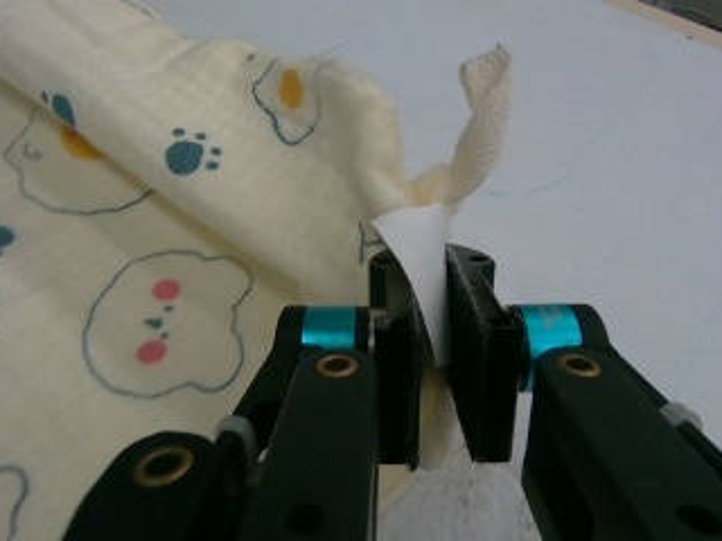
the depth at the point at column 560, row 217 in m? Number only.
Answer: 0.189
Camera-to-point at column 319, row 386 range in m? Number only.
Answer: 0.061
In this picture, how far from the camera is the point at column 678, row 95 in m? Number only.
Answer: 0.245
